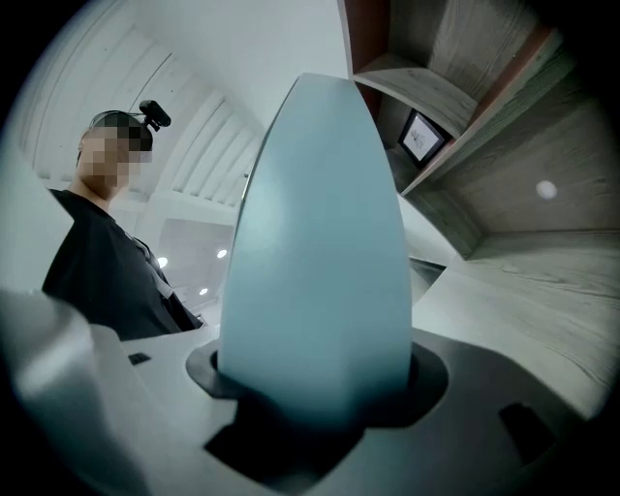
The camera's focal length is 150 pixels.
How far does the camera sit from the surface at <213, 207>? Tell me briefly.
The range from the camera to the surface at <213, 207> is 76.0 inches.
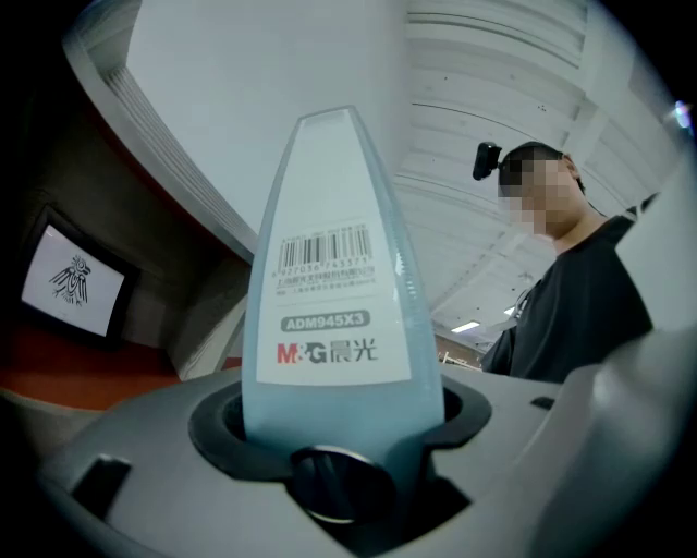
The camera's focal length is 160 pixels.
How far does the camera sit from the surface at <430, 135>? Tell me briefly.
The range from the camera to the surface at <430, 135> is 43.9 inches.
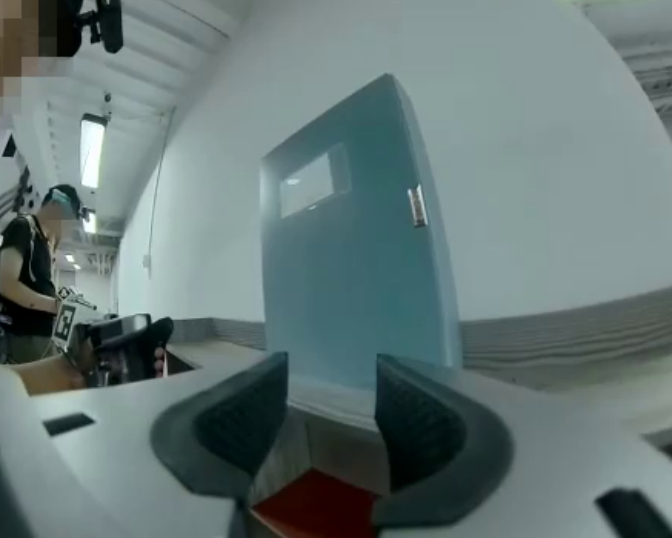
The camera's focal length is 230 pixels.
How far does the camera sit from the surface at <285, 125>? Tell me briefly.
The range from the camera to the surface at <285, 125> is 18.2 inches.
